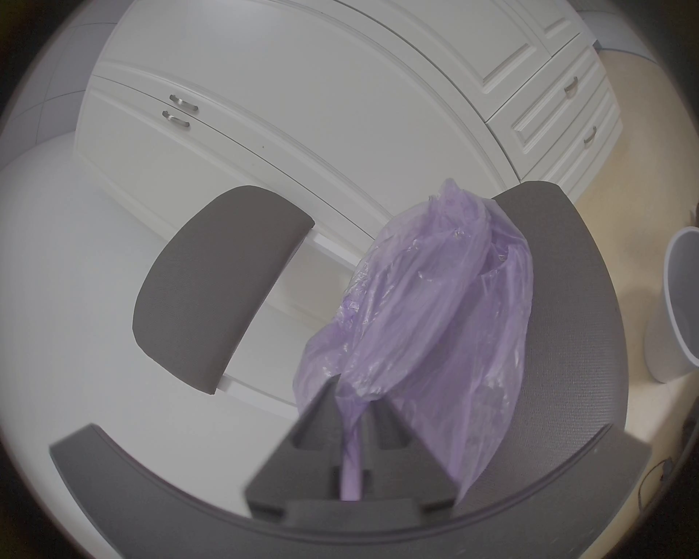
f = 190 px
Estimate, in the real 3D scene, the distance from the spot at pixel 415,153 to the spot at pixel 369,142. 0.103 m
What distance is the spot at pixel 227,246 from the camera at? 0.289 m
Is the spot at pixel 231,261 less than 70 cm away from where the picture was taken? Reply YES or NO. YES
